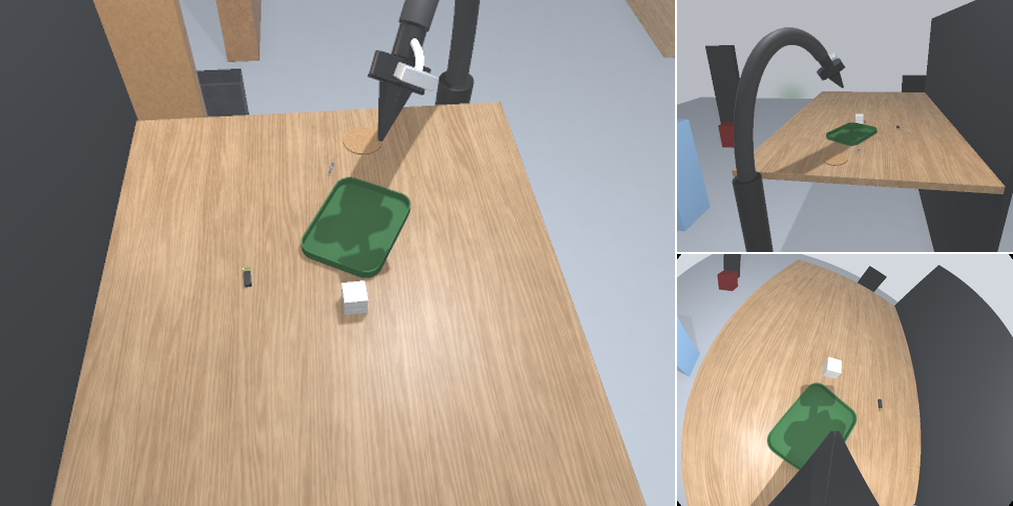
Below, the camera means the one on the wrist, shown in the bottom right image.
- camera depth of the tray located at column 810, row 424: 32 cm.
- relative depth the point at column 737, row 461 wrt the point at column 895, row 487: -17 cm.
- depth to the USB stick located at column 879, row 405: 45 cm.
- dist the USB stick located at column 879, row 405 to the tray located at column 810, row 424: 25 cm.
